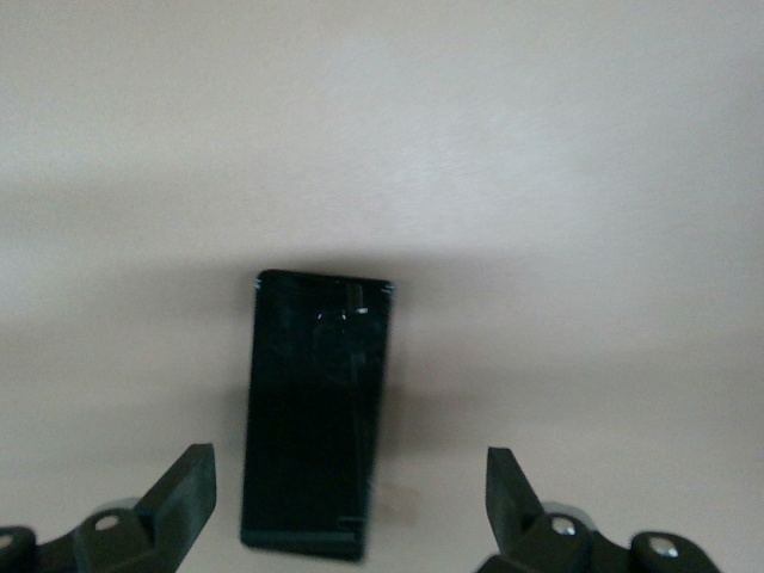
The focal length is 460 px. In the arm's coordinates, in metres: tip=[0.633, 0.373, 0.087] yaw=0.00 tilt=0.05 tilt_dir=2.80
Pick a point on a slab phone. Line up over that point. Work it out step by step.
Slab phone: pixel (314, 411)
Where the gripper would land: (370, 388)
Gap right in the picture ≈ -0.029 m
Gap up in the picture ≈ -0.011 m
Picture right, in the arm's axes = (cos(yaw), sin(yaw)) = (cos(0.00), sin(0.00)) = (1.000, 0.000)
Picture up, in the arm's axes = (-sin(yaw), cos(yaw)) = (0.000, 1.000)
Move = gap right × picture right + gap up × picture up = -0.029 × (1.000, 0.000) + (-0.011) × (0.000, 1.000) = (-0.029, -0.011) m
Goal = tip + move = (0.633, 0.373) + (-0.029, -0.011) = (0.604, 0.362) m
Length of the move = √((-0.029)² + (-0.011)²) = 0.031 m
Lined up before moving (within 0.02 m)? 0.031 ≥ 0.02, so no
